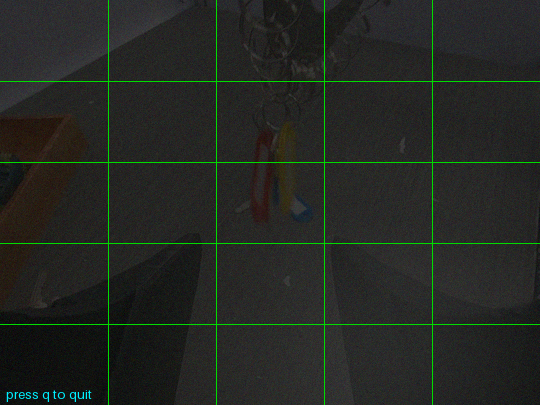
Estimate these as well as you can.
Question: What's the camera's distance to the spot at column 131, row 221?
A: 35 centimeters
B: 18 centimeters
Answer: A

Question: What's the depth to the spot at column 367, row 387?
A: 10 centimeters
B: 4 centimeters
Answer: A

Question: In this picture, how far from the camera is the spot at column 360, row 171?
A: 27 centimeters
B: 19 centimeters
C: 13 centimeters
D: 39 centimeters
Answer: D

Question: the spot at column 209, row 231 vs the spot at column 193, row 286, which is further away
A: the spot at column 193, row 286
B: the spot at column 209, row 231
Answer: B

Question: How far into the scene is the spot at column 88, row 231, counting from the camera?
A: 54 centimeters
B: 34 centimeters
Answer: B

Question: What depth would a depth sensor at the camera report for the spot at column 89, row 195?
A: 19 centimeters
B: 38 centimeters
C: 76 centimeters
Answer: B

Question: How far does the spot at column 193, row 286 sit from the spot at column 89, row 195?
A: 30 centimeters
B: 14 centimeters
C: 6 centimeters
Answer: A

